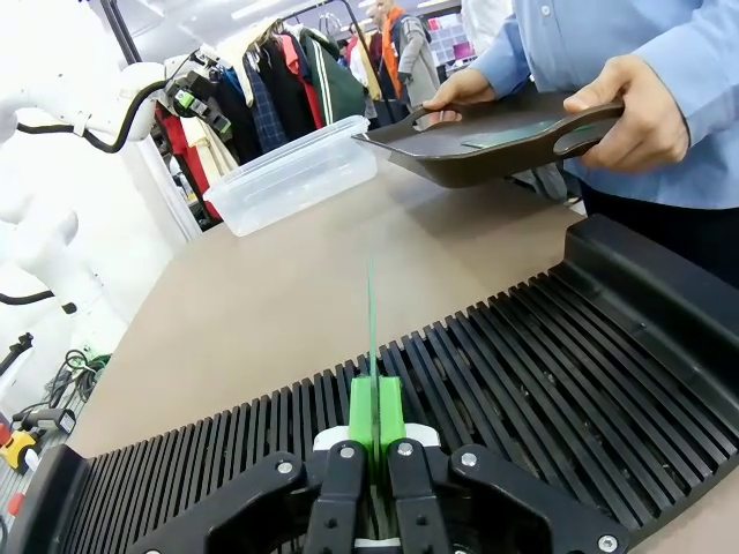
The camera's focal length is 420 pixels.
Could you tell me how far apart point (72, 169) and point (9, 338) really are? 95.5 centimetres
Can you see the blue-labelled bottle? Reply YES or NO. NO
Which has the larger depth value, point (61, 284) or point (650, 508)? Point (61, 284)
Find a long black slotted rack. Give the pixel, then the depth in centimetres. (520, 382), 20.2 centimetres
